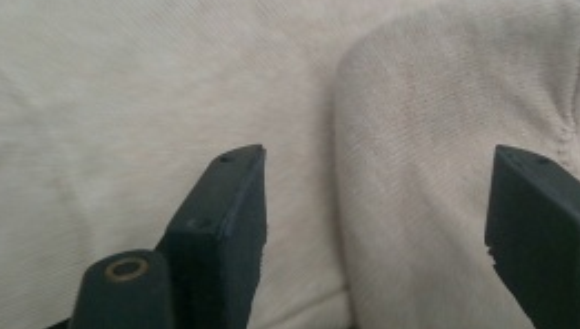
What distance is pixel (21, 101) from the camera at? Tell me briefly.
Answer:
Looks like 0.144 metres.
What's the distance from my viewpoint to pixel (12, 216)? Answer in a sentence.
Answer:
It's about 0.128 metres away.
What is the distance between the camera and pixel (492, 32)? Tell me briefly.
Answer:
0.121 metres or so.
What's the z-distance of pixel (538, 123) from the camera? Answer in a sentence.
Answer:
Pixel (538, 123) sits about 0.122 metres away.
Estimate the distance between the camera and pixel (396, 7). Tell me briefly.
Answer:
About 0.161 metres from the camera.
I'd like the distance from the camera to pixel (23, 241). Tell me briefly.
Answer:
Close to 0.126 metres.
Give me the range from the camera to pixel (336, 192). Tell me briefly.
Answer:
Depth: 0.139 metres.
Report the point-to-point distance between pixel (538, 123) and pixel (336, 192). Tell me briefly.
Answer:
Estimated: 0.058 metres.
